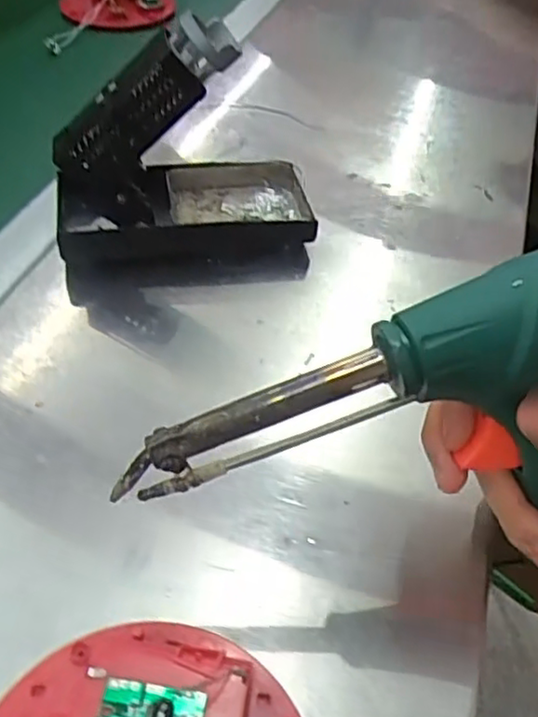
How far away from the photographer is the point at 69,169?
42.8cm

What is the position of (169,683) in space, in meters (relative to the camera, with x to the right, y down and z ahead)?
(-0.035, 0.116, 0.236)

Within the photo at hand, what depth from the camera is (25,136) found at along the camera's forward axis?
78.2cm

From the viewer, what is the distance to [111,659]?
0.799ft

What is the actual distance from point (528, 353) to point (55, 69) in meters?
0.657

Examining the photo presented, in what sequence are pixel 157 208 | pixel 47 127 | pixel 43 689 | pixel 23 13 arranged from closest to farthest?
pixel 43 689 → pixel 157 208 → pixel 23 13 → pixel 47 127

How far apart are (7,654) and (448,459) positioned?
0.188 metres

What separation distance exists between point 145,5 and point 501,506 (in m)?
0.735

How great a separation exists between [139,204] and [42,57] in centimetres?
36.7

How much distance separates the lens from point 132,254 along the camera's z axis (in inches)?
17.08

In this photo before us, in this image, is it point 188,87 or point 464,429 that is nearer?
point 464,429

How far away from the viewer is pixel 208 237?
1.433 feet

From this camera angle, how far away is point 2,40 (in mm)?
694

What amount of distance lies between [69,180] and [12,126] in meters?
0.404

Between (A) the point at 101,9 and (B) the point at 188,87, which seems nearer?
(B) the point at 188,87

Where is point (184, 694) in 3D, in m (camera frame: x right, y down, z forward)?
(-0.030, 0.118, 0.231)

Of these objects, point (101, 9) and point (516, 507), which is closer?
point (516, 507)

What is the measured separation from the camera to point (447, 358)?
21.5 centimetres

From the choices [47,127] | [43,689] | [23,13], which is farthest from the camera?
[47,127]

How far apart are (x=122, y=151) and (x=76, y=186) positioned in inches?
1.51

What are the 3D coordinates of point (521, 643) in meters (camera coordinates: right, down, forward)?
(0.148, 0.167, 0.389)

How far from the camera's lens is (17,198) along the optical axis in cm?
84.6

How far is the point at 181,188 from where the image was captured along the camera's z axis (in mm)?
490
